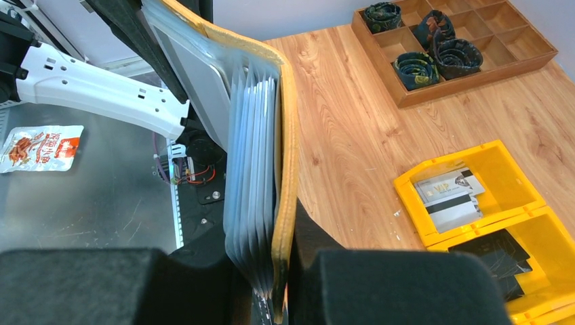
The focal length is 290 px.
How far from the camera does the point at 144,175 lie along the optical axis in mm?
557

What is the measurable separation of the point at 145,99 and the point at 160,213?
0.219m

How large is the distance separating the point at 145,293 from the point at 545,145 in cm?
74.1

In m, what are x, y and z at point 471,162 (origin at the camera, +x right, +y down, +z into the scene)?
(0.326, 0.003, 0.505)

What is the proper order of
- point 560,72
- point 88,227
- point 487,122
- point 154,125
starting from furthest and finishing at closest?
1. point 560,72
2. point 487,122
3. point 88,227
4. point 154,125

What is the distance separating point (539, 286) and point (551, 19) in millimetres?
566

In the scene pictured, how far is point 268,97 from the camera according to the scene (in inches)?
3.40

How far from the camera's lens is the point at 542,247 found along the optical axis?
44.6cm

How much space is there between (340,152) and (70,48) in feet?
1.995

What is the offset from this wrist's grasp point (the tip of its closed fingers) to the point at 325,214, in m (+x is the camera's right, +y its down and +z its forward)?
(0.077, 0.076, 0.367)

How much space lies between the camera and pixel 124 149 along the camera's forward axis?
58.3cm

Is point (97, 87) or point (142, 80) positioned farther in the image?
point (142, 80)

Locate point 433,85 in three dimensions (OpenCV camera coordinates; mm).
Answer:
(293, -148, 571)

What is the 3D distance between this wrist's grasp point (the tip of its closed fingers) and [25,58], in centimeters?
38.1

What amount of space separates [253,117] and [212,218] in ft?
1.514

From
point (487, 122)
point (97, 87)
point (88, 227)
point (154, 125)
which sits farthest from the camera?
point (487, 122)

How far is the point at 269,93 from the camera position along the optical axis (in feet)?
0.285

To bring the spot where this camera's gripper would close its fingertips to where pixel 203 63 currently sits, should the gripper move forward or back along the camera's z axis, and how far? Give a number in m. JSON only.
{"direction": "back", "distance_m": 0.040}

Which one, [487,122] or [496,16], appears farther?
[496,16]

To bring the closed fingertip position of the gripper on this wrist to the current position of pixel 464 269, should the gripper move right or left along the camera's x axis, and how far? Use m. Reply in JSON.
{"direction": "right", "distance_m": 0.026}

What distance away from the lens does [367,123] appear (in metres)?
0.594

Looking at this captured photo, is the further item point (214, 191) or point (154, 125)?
point (214, 191)

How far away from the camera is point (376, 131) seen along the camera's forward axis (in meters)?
0.585

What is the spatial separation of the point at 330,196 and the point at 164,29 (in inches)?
17.69

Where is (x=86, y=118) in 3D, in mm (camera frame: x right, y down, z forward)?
(-425, -90, 620)

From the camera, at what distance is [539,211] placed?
0.425 meters

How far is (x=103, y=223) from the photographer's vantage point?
0.520 metres
